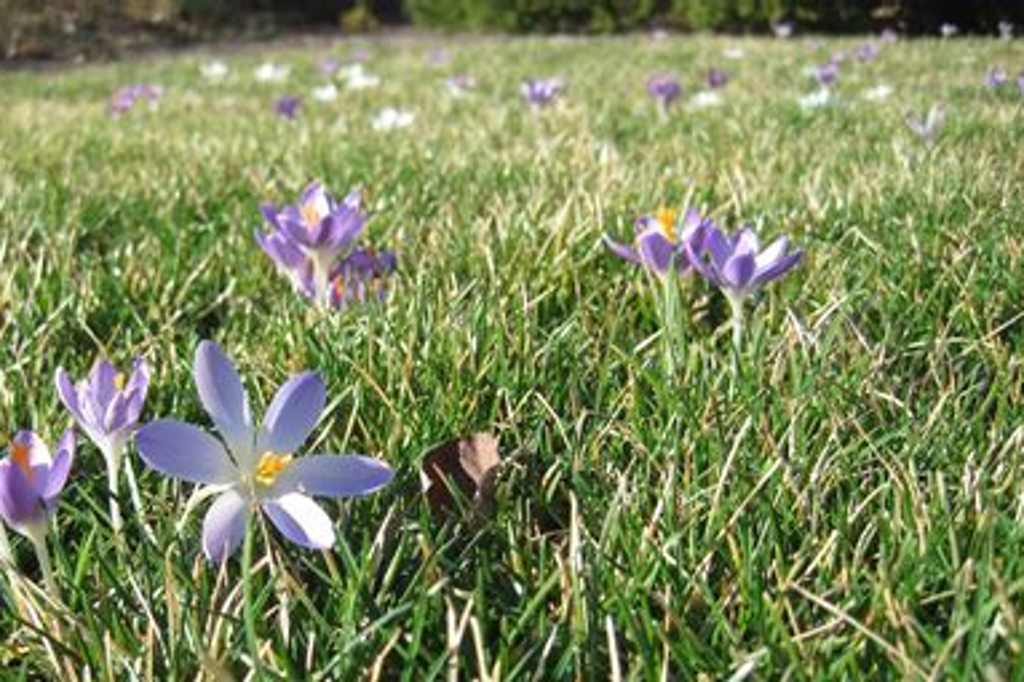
How long do you think the flower petal at 335,474 is?
1: 0.03 meters 2: 0.06 meters
1
Determine the physical width of the flower petal at 335,474. No need to be exact.
0.01 meters
So how far away from us is the flower petal at 335,474 in this picture?
1: 0.45 meters 2: 0.22 meters 3: 0.91 meters
1
